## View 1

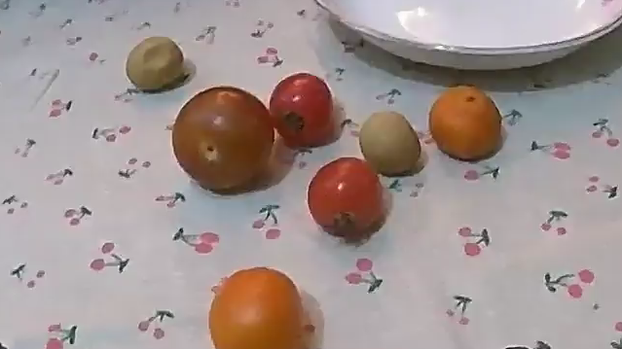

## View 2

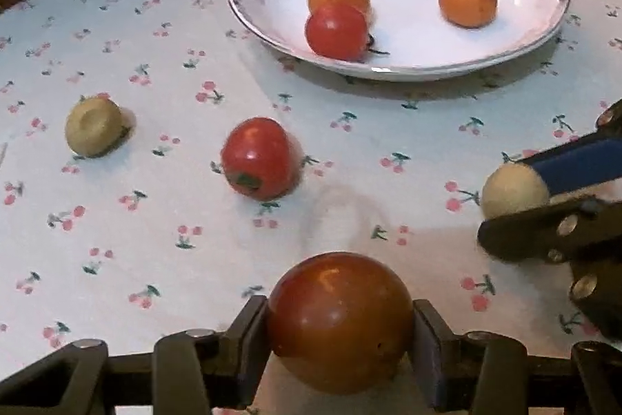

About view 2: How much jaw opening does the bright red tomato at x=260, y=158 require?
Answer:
Looks like 3.0 cm.
